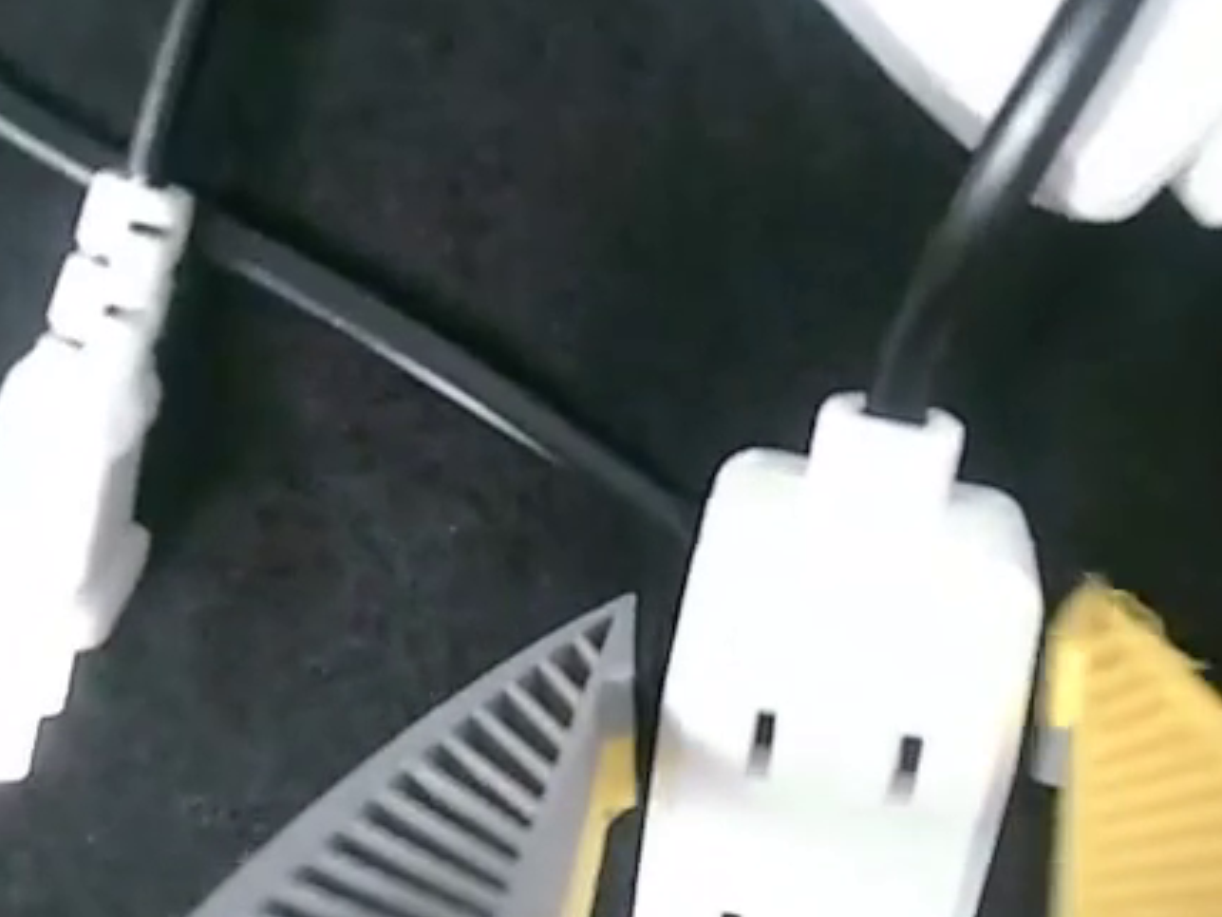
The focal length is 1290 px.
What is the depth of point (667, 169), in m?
0.115
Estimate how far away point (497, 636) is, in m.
0.127
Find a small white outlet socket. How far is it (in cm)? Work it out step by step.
Pixel: (821, 827)
Endpoints: (665, 676), (1020, 743)
Size in the image = sqrt((1020 - 665)^2 + (743 - 676)^2) = 361 px
Real size ≈ 2.9 cm
Distance = focal length * real size / size in the image = 1290 * 2.9 / 361 = 10.4 cm
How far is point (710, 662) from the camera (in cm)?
10.3
